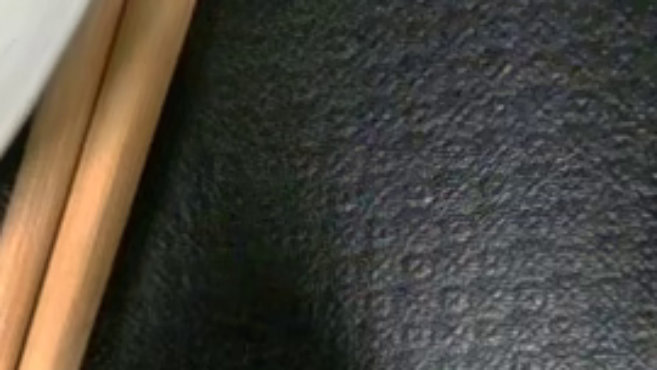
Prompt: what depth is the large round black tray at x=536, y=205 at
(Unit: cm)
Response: roughly 10.9 centimetres

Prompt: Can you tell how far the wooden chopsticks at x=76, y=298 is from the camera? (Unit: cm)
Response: roughly 10.1 centimetres

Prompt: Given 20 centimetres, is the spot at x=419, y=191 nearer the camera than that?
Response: yes

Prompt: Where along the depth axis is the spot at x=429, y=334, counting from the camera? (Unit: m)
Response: roughly 0.110 metres

